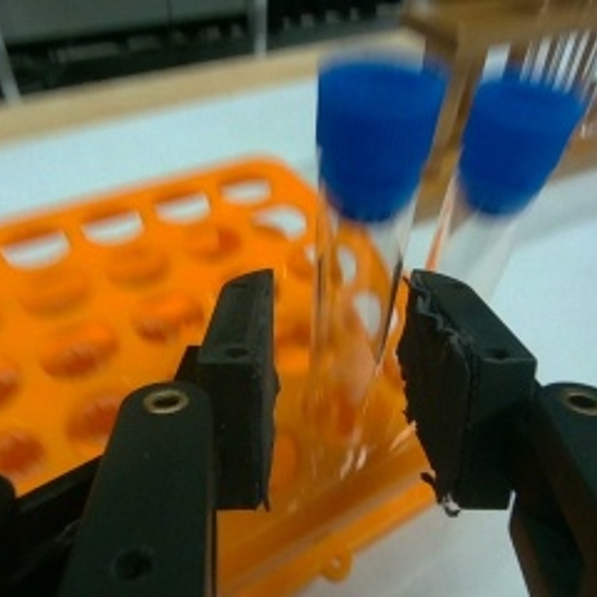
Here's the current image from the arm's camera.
What's the minimum gripper opening that fits around the blue cap near (381,93)?
Answer:
about 1.4 cm
The blue cap near (381,93) is how far from the camera?
Answer:
about 6.0 cm
